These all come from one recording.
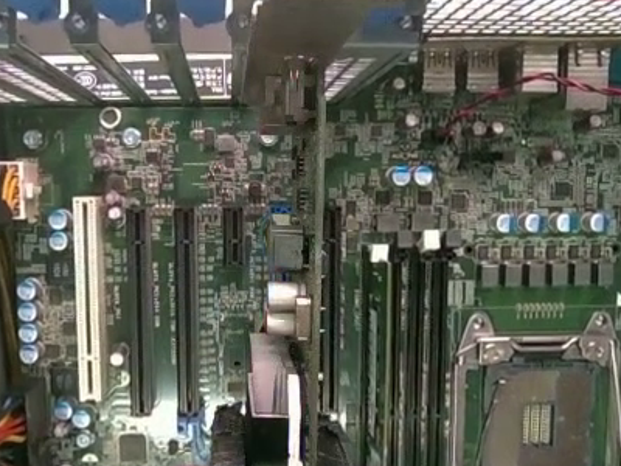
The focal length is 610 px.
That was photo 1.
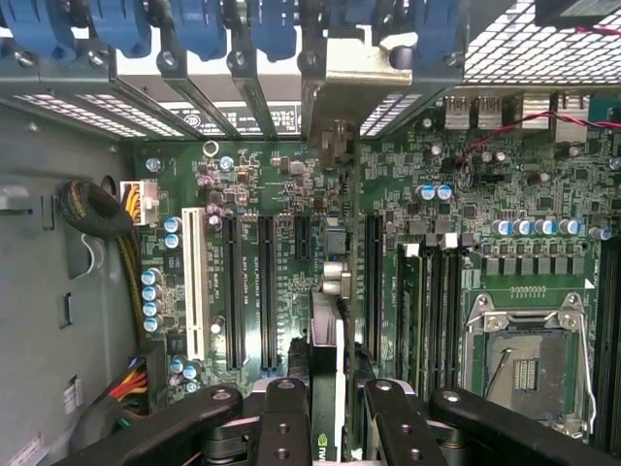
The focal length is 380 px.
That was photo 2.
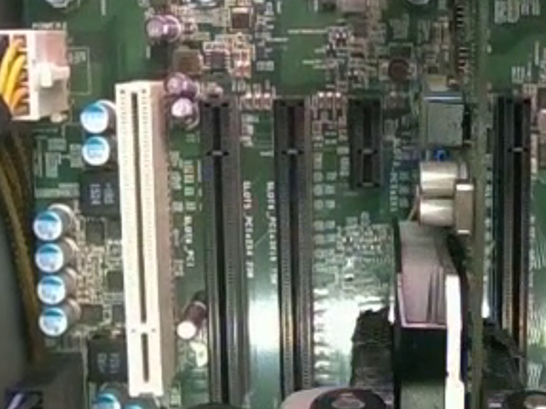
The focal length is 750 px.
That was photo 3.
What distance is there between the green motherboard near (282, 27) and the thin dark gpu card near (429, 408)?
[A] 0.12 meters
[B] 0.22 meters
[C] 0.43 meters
A

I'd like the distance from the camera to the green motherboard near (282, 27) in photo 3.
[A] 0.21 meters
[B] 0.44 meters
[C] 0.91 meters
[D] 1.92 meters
A

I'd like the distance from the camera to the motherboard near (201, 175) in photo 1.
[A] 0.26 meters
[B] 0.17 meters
A

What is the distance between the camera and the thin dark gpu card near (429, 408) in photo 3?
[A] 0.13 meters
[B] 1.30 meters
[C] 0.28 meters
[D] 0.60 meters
A

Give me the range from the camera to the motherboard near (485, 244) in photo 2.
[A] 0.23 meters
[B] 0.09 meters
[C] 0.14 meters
A

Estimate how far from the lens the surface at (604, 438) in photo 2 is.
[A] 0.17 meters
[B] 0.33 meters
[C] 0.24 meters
C

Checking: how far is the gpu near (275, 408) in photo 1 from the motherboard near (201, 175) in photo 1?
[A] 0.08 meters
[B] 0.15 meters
B

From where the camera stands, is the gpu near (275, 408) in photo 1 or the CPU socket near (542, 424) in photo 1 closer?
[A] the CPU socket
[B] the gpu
B

